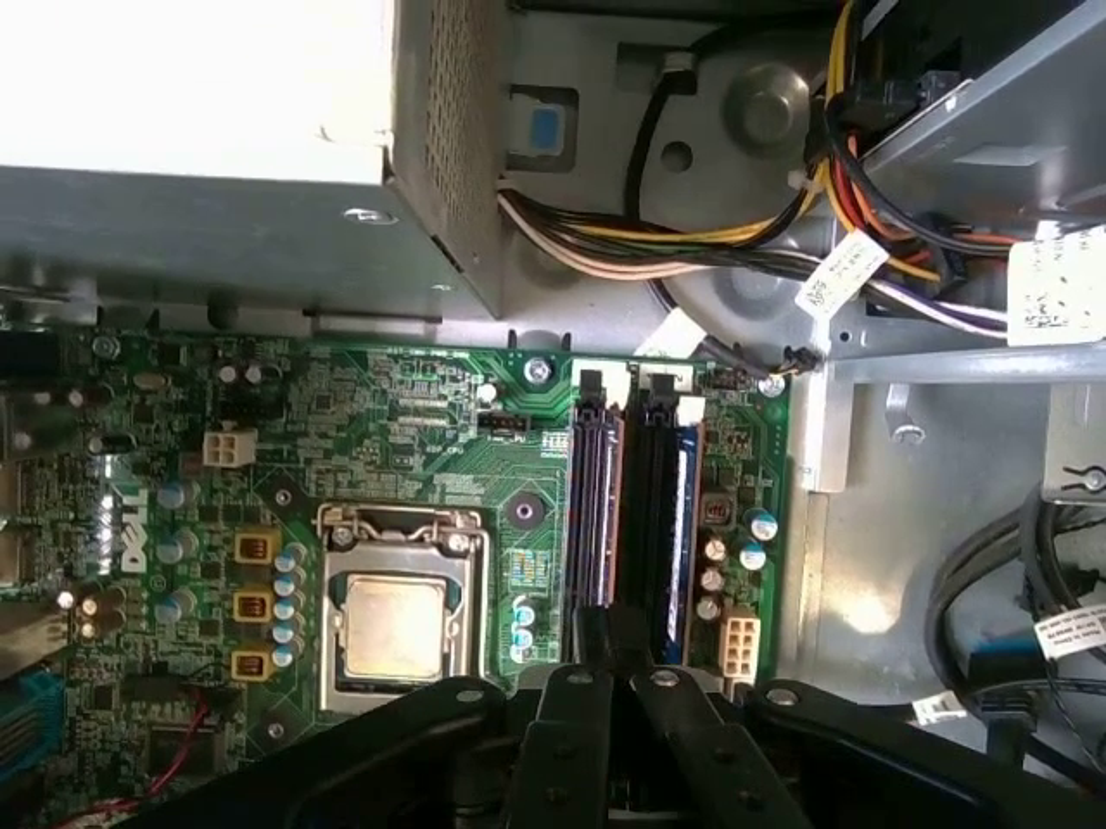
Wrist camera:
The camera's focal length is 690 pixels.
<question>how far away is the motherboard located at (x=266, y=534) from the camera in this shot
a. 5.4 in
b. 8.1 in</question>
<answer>b</answer>
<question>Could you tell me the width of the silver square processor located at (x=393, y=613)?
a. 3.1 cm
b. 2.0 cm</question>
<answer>a</answer>
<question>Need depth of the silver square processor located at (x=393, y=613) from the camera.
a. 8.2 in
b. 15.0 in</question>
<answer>a</answer>
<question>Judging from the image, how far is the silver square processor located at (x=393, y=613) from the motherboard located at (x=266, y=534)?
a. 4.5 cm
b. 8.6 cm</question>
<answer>a</answer>
